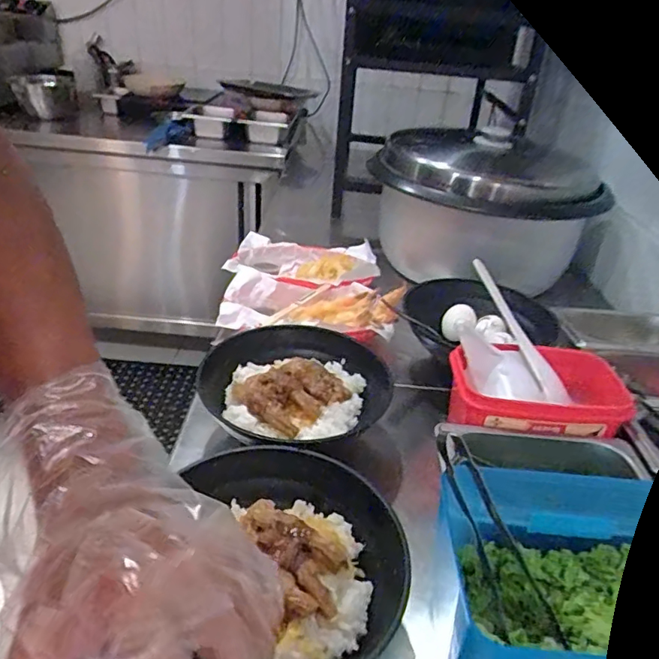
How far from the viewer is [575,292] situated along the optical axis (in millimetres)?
939

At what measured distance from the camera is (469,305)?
2.239ft

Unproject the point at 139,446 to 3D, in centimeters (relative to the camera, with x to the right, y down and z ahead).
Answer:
(-10.1, 6.3, 28.4)

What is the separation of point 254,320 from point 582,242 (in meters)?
0.583

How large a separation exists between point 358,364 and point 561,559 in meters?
0.261

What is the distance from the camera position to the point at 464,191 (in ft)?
2.404

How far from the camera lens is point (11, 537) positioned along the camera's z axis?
250 mm

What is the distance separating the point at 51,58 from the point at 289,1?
34.14 inches

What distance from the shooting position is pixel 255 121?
151.0 centimetres

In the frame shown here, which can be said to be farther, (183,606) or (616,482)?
(616,482)

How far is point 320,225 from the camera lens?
1.498 metres

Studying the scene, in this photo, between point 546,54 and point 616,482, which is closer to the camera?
point 616,482

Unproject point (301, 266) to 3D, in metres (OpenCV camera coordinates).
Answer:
(-0.044, -0.099, 0.841)

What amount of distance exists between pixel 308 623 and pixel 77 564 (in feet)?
0.501

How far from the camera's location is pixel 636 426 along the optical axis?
49.5 cm

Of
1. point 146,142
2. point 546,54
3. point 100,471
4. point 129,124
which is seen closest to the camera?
point 100,471

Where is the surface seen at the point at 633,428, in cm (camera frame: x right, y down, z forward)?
(28.2, 9.2, 49.5)

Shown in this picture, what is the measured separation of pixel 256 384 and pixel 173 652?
1.053 ft

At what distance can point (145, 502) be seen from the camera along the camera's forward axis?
0.251m

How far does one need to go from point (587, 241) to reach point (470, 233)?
0.249 m

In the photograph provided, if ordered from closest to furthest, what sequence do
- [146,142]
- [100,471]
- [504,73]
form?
[100,471] < [504,73] < [146,142]

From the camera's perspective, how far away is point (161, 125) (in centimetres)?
161.0
